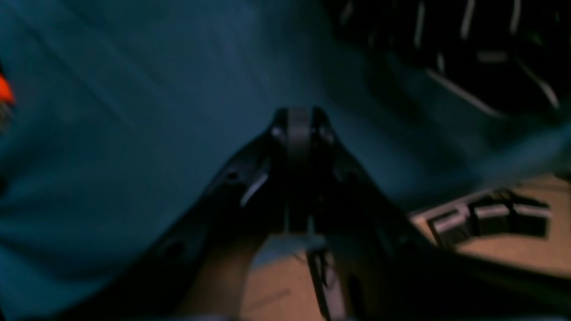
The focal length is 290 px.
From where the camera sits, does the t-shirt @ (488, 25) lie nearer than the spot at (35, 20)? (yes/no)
Yes.
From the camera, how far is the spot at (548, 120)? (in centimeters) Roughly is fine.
21 cm.
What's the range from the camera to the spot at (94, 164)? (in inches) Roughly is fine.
9 in.
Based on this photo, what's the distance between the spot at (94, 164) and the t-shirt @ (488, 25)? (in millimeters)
275 mm.
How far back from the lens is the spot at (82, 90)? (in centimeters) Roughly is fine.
23 cm.
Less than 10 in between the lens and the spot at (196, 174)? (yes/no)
Yes.
